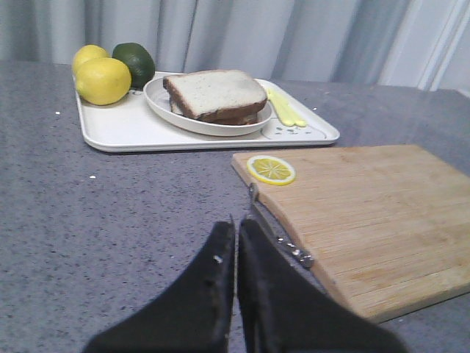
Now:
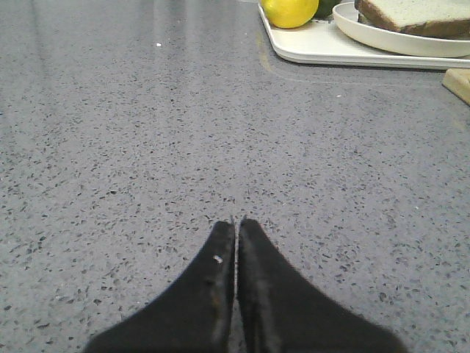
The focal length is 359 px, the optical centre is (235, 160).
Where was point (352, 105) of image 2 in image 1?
[154, 201]
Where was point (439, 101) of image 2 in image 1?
[226, 185]
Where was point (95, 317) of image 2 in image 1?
out of view
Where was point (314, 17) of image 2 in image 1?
[130, 89]
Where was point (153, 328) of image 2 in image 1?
on the gripper
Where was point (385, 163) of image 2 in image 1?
[172, 269]
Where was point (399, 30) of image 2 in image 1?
[196, 118]
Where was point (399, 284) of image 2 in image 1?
out of view
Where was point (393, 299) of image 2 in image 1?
out of view
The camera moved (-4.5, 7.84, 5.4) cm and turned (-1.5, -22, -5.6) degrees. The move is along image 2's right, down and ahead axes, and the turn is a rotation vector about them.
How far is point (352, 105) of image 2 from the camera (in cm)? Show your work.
Match in image 1: (154, 201)
Lens distortion: small
Without the rotation = (154, 201) rotated by (1.5, 22, 5.6) degrees = (290, 190)
Shift in y = 190 - 105 = 85 px
Pixels from centre = 190 - 160 = 30 px
Depth = (focal length · move down - pixels from centre · move ahead) / shift = (359 · 7.84 - 30 · 5.4) / 85 = (2814.56 - 162) / 85 = 2652.56 / 85 = 31.2 cm
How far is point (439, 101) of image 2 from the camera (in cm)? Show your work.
Match in image 1: (226, 185)
Lens distortion: small
Without the rotation = (226, 185) rotated by (1.5, 22, 5.6) degrees = (367, 183)
Shift in y = 183 - 101 = 82 px
Pixels from centre = 183 - 160 = 23 px
Depth = (focal length · move down - pixels from centre · move ahead) / shift = (359 · 7.84 - 23 · 5.4) / 82 = (2814.56 - 124.2) / 82 = 2690.36 / 82 = 32.8 cm
